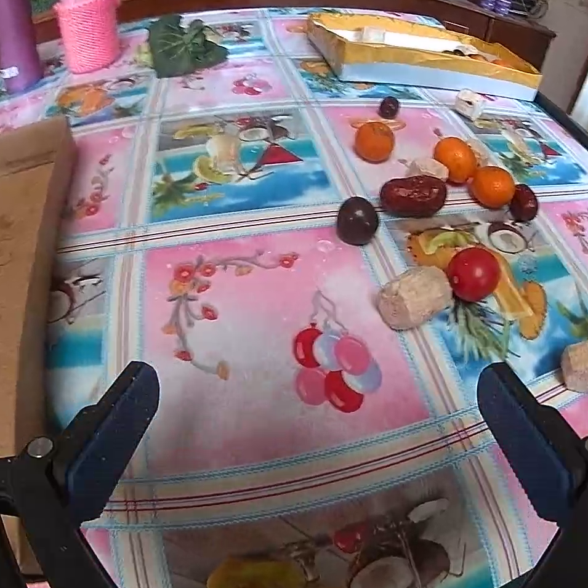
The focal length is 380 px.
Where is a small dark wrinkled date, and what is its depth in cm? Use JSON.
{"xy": [418, 196], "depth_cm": 22.7}
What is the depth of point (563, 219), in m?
0.27
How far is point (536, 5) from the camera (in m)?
1.23
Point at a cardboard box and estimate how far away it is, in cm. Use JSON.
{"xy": [411, 56], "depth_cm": 36.5}
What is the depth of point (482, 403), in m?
0.10
